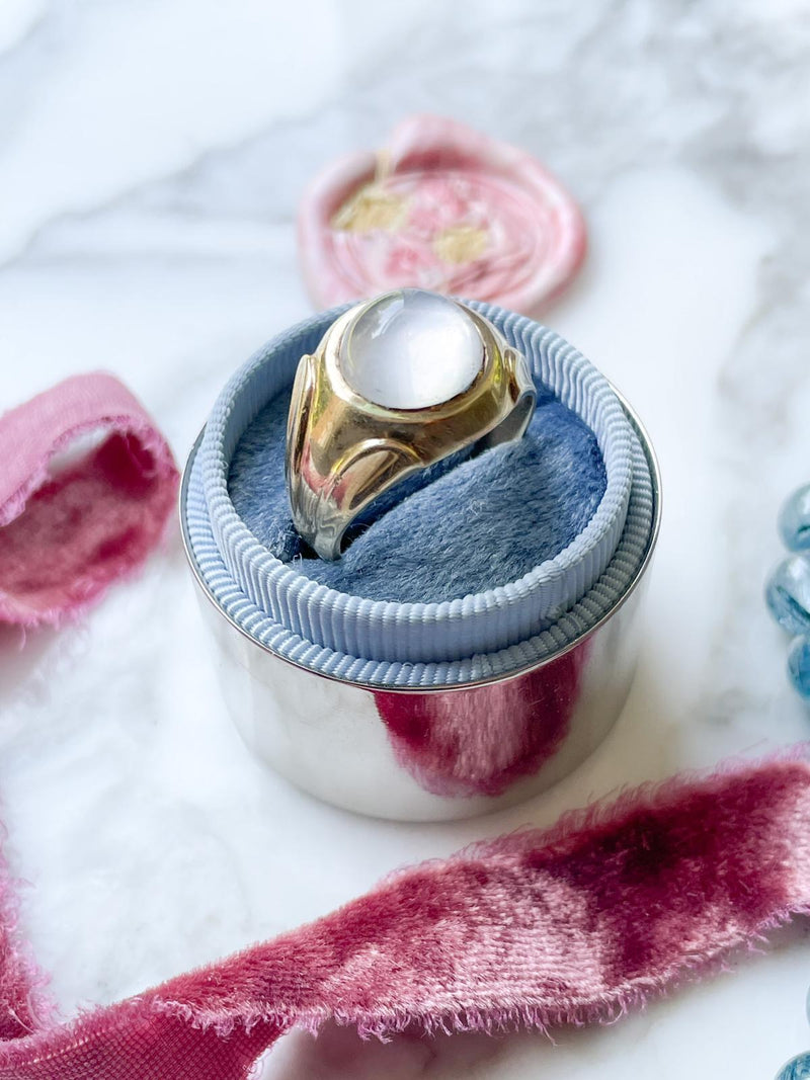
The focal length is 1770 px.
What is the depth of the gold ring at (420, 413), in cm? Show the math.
Edge pixels: (292, 519), (526, 365)
Physical size ≈ 2.4 cm
Size in pixels = √((526 − 292)² + (519 − 365)²) = 280 px
Depth = focal length × physical size ÷ size in pixels = 1770 × 2.4 ÷ 280 = 15.2 cm
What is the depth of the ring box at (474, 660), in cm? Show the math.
Edge pixels: (481, 304), (481, 813)
Physical size ≈ 4.6 cm
Size in pixels = 813 − 304 = 509 px
Depth = focal length × physical size ÷ size in pixels = 1770 × 4.6 ÷ 509 = 16.0 cm
